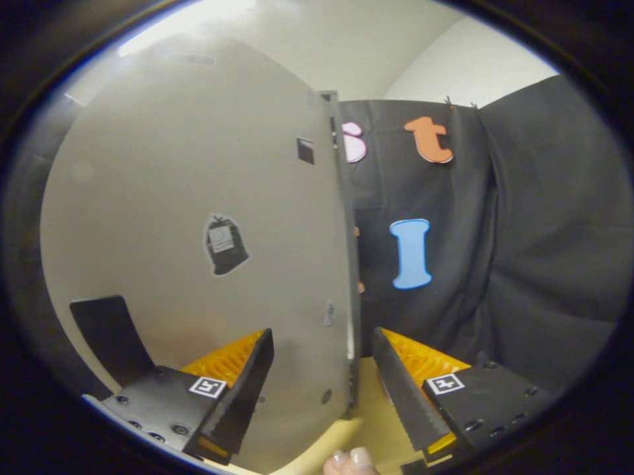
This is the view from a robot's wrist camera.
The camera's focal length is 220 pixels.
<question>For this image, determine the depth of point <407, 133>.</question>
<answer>77.4 cm</answer>
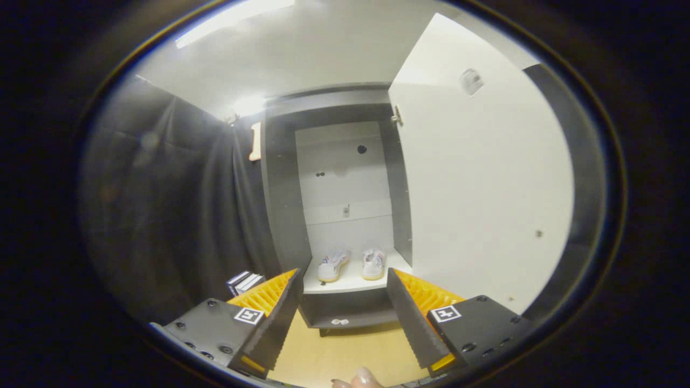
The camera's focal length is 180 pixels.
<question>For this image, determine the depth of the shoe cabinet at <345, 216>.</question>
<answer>70.0 cm</answer>
